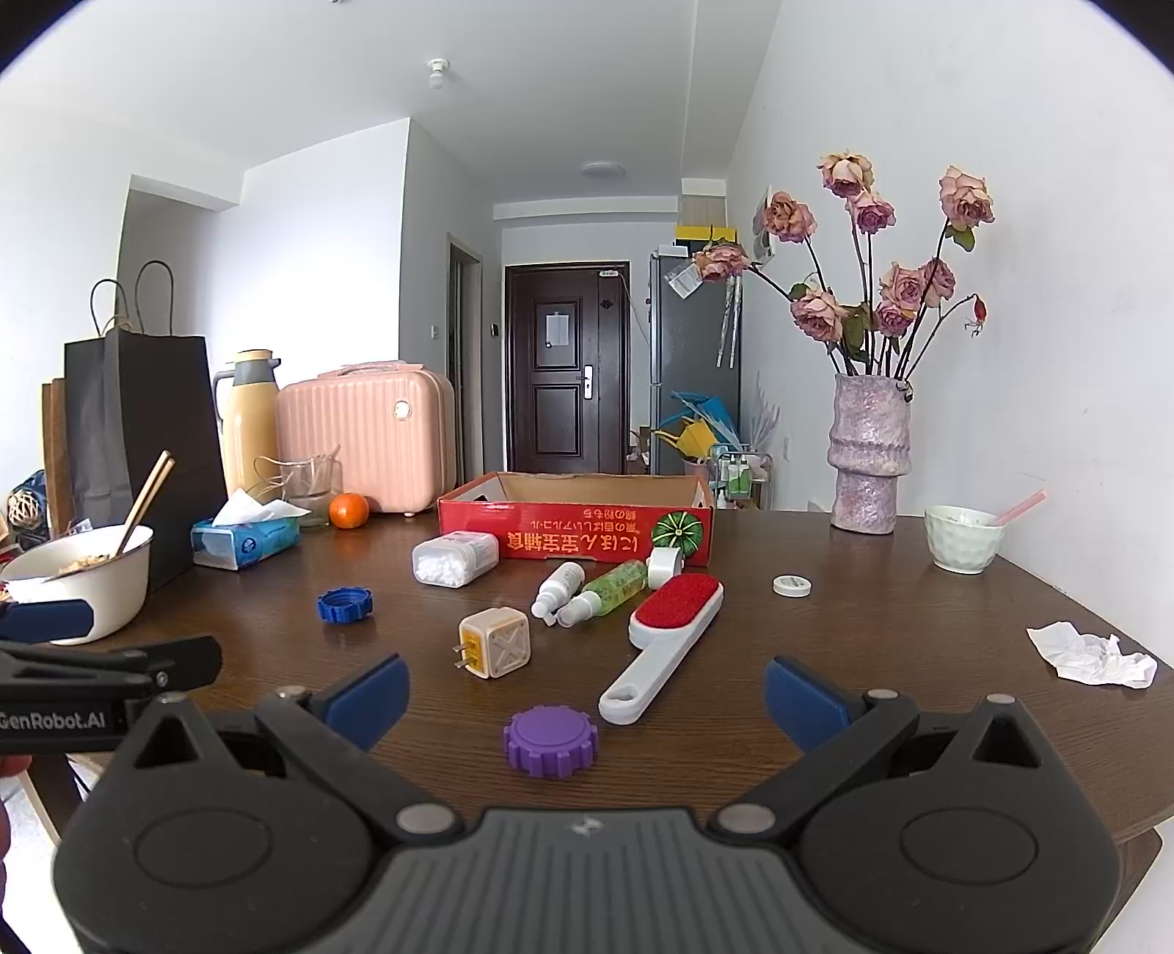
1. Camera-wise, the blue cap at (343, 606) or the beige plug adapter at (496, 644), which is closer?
Of the blue cap at (343, 606) and the beige plug adapter at (496, 644), the one in front from the camera's view is the beige plug adapter.
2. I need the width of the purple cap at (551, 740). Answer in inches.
The real-world width of the purple cap at (551, 740) is close to 2.1 in.
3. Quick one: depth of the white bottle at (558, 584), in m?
In this image, the depth of the white bottle at (558, 584) is roughly 0.500 m.
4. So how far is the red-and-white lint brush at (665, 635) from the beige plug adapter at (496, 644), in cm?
The Euclidean distance from the red-and-white lint brush at (665, 635) to the beige plug adapter at (496, 644) measures 12.4 cm.
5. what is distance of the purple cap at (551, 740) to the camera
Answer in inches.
Looking through the camera, the purple cap at (551, 740) is about 11.2 in away.
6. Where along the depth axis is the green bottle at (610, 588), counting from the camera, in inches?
The camera is separated from the green bottle at (610, 588) by 19.2 in.
